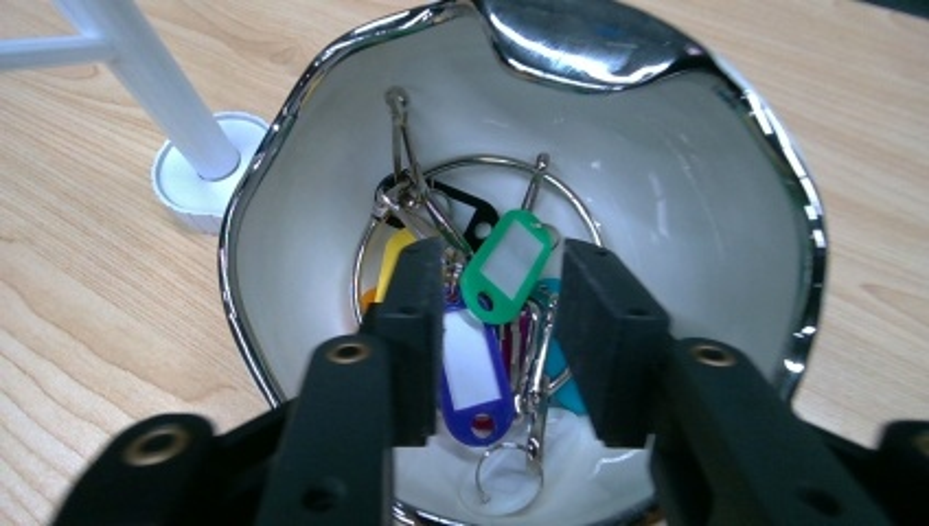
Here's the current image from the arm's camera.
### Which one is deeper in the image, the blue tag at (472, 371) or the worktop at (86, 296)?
worktop

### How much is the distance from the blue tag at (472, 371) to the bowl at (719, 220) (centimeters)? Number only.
7.7

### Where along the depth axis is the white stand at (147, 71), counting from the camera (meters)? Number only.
0.161

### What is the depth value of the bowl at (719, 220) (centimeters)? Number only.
10.0

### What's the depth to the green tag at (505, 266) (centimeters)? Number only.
15.0

